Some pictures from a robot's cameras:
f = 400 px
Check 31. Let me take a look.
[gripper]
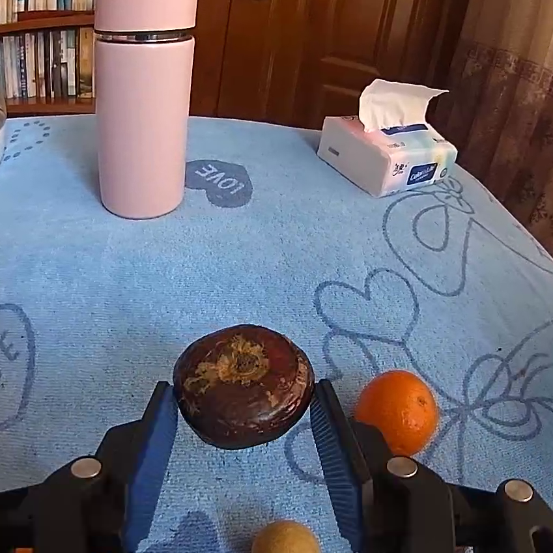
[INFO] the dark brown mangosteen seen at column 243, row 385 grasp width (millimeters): 40
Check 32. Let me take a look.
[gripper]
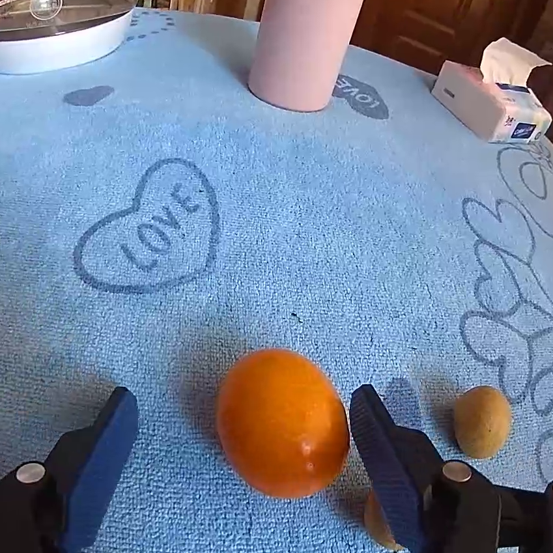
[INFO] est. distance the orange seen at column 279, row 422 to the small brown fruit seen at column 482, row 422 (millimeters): 82
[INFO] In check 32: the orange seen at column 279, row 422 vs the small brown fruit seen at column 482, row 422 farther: small brown fruit
